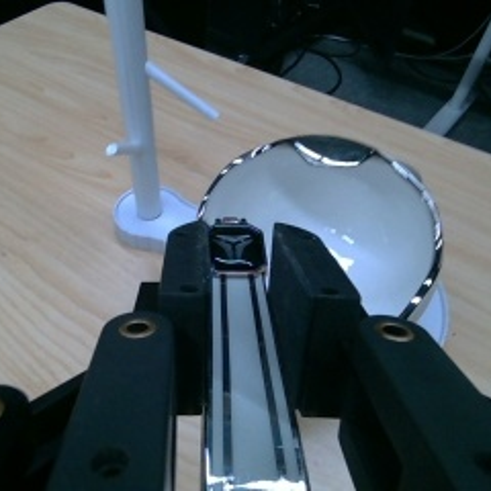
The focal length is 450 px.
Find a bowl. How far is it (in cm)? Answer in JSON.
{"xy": [318, 183], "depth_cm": 29.3}
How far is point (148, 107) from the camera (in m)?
0.283
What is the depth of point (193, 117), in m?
0.464
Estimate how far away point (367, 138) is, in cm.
43.7
